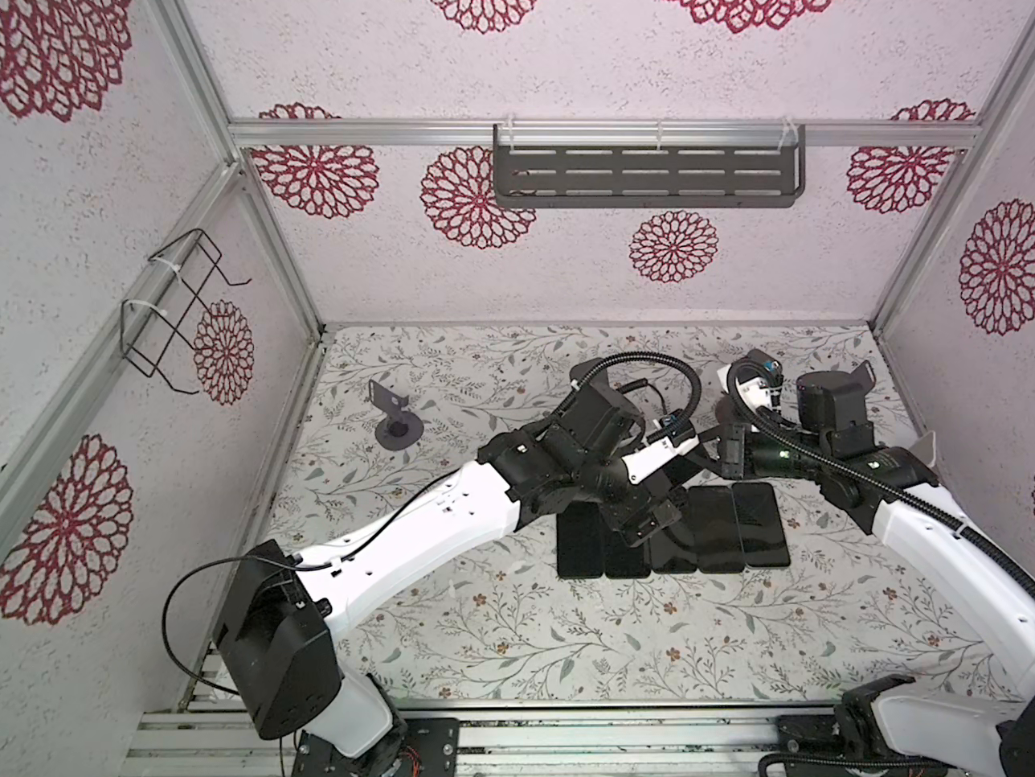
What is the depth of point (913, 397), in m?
1.183
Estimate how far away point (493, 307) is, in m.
1.261
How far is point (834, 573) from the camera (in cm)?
91.1
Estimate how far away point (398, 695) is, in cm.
79.9
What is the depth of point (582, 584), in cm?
89.7
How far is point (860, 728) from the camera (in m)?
0.665
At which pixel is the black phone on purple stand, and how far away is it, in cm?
(580, 551), 92.3 cm
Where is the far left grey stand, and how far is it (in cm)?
(401, 429), 106.4 cm
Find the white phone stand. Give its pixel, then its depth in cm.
(927, 448), 91.1 cm
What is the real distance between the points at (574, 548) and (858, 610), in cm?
42.5
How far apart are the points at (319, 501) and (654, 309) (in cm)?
74.4
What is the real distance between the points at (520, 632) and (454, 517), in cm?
43.3
